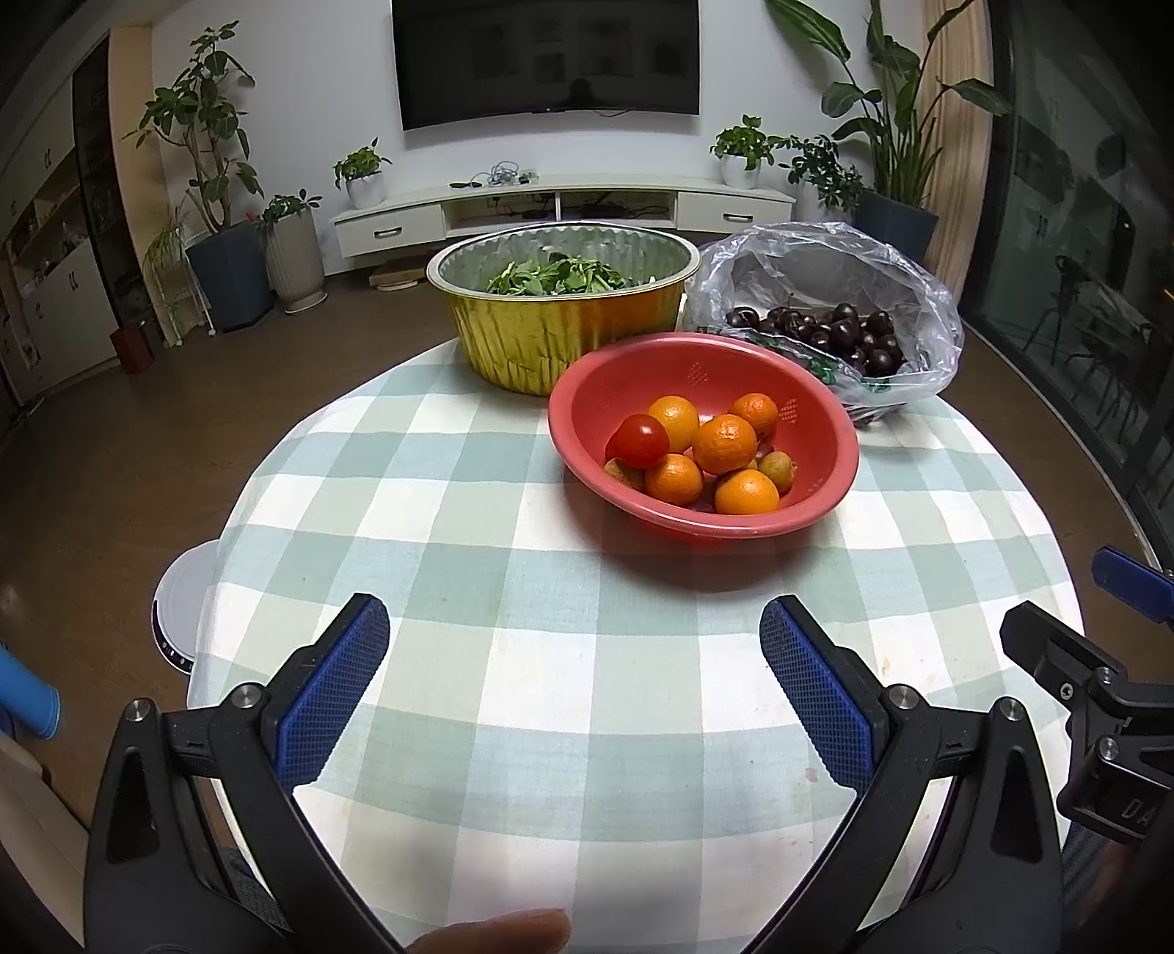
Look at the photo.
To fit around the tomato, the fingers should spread 31 millimetres.
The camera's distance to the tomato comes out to 252 millimetres.
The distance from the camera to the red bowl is 271 millimetres.
